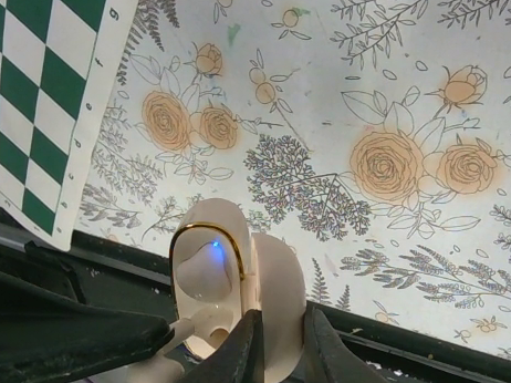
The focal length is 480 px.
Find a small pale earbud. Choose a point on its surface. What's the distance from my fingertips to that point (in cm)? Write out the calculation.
Where the fingertips would meet: at (284, 317), depth ≈ 14.9 cm
Small pale earbud: at (201, 278), depth ≈ 14.4 cm
Ahead = object depth - fingertip depth = 14.4 - 14.9 = -0.5 cm
Right of the fingertips ≈ -2.5 cm
Down from the fingertips ≈ -1.2 cm
Total distance = sqrt(ahead^2 + right^2 + down^2) = sqrt((-0.5)^2 + (-2.5)^2 + (-1.2)^2) = 2.8 cm
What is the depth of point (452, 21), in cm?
20.4
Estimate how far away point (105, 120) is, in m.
0.335
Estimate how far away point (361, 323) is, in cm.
33.1
